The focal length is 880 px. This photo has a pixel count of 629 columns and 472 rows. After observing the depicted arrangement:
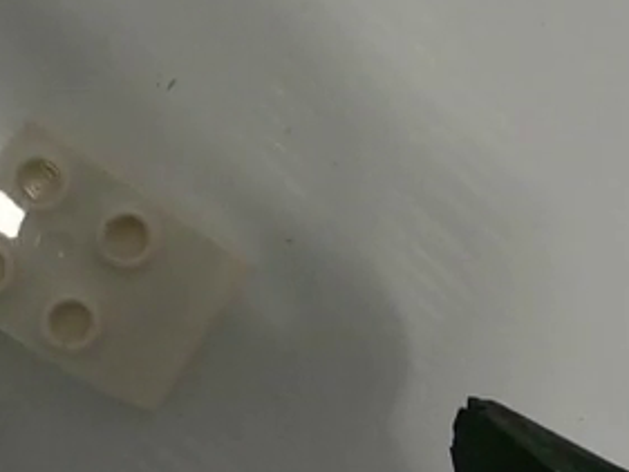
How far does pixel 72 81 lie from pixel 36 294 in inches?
1.61

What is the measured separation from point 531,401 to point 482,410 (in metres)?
0.043

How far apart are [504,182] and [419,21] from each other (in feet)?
0.114

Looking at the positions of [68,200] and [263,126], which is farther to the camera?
[263,126]

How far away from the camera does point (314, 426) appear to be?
0.170m

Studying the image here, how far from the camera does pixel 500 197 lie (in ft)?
0.579

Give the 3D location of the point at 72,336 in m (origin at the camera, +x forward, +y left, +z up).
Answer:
(0.139, 0.039, -0.016)

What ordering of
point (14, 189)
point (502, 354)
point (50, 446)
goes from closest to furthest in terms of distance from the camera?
point (14, 189)
point (50, 446)
point (502, 354)

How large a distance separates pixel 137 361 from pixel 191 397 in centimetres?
2.1

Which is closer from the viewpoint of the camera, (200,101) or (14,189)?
(14,189)

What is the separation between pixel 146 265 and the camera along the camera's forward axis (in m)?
0.142

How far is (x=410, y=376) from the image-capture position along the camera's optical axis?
17.5 centimetres

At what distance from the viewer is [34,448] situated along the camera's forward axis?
0.157m

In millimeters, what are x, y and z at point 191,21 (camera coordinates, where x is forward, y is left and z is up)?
(159, 22, 38)

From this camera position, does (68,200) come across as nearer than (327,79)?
Yes

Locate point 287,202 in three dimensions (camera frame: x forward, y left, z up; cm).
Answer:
(16.6, 0.5, 0.6)

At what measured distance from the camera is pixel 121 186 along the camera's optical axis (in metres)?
0.143

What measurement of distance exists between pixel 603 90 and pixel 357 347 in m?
0.069

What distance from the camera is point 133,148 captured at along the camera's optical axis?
0.518 feet

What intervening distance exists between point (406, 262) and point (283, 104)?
38 millimetres

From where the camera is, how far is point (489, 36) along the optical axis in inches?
6.83

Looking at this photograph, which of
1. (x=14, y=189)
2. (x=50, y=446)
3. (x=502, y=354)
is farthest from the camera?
(x=502, y=354)

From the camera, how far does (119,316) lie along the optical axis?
5.58 inches
